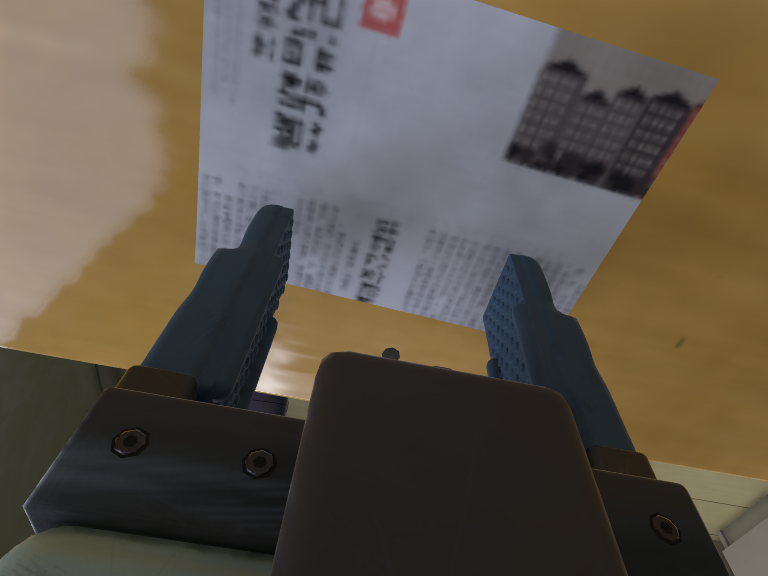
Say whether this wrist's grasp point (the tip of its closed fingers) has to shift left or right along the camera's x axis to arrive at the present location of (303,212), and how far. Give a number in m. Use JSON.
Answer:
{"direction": "left", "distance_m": 0.031}

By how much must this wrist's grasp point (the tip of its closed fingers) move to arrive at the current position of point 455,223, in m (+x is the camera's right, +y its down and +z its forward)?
(0.021, -0.015, 0.004)

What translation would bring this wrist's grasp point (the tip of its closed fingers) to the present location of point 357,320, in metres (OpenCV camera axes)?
(-0.014, 0.021, 0.032)

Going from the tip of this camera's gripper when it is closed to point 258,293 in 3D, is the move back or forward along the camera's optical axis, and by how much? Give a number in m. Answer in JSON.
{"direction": "back", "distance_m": 0.047}

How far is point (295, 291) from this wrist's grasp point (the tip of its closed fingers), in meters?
0.05

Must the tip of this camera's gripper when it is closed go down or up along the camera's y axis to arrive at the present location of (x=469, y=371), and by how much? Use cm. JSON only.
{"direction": "down", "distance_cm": 4.4}

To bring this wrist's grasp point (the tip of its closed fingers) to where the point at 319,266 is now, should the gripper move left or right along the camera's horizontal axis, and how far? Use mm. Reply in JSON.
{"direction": "left", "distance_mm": 28}

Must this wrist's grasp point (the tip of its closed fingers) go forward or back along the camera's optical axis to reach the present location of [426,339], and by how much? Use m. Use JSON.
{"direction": "forward", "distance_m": 0.036}

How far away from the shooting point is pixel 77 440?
2.49 inches

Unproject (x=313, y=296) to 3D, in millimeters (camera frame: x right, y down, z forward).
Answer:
(-28, 3, 184)

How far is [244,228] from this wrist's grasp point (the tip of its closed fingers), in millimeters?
56

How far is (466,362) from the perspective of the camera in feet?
0.66

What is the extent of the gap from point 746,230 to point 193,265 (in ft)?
0.64

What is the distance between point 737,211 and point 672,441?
122mm

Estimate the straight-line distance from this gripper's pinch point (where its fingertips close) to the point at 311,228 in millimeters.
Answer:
33

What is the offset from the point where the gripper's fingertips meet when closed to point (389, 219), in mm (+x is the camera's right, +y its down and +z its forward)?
(-2, -16, 4)

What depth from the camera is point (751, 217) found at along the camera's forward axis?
15.6cm

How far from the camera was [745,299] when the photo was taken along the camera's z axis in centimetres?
17.5

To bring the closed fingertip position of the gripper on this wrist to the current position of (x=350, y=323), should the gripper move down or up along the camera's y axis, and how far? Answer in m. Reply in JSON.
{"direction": "down", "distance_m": 0.022}

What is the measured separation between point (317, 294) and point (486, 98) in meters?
0.09
